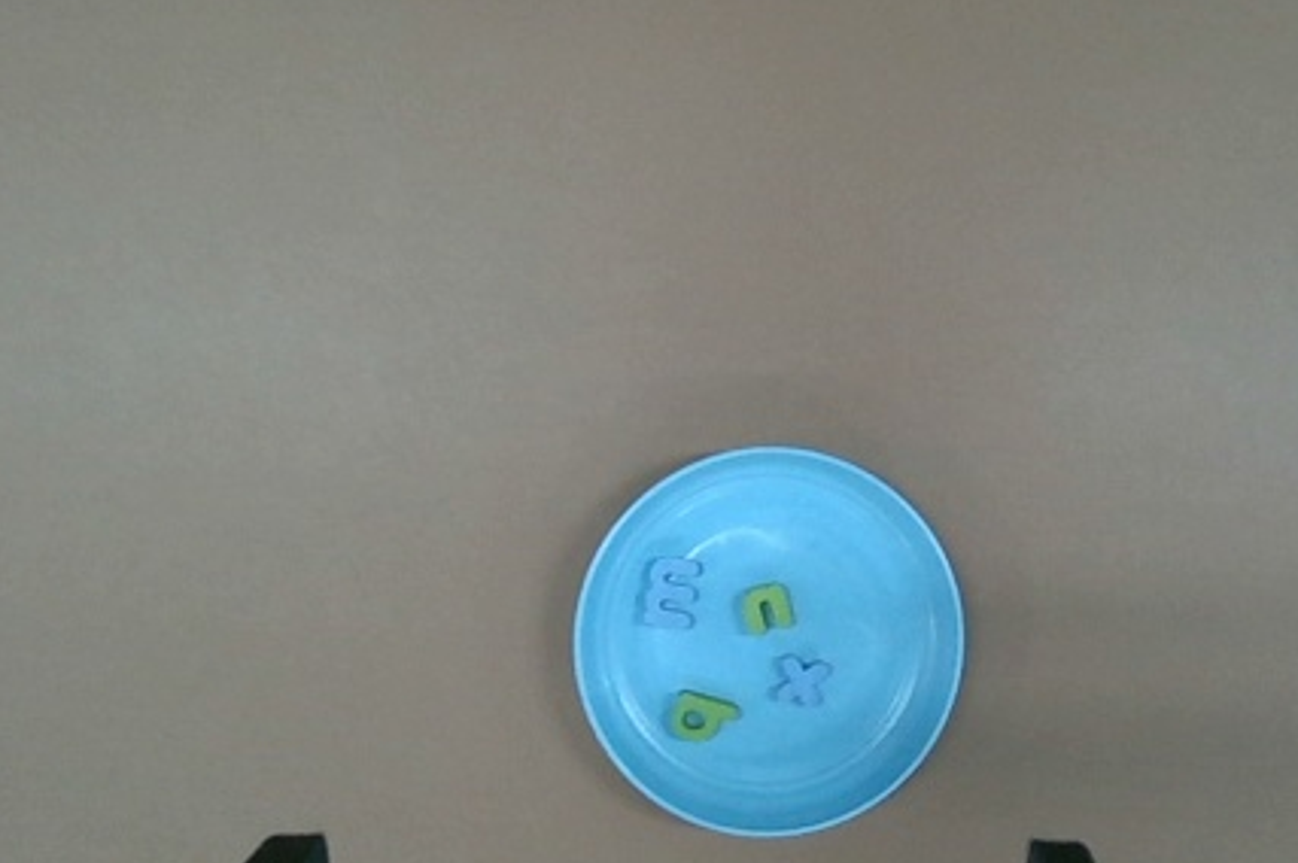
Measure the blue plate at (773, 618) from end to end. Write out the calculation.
Actual size ≈ 19.9 cm
Endpoints: (769, 448), (769, 834)
Size in the image = 834 − 448 = 386 px
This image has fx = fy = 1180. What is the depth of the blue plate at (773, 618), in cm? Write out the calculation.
Distance from the camera = focal length × actual size ÷ size in the image = 1180 × 19.9 ÷ 386 = 60.8 cm
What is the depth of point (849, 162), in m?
0.63
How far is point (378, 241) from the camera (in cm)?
60.6
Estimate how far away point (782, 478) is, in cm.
61.3
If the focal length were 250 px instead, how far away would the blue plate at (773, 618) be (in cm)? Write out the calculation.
Distance from the camera = focal length × actual size ÷ size in the image = 250 × 19.9 ÷ 386 = 12.9 cm
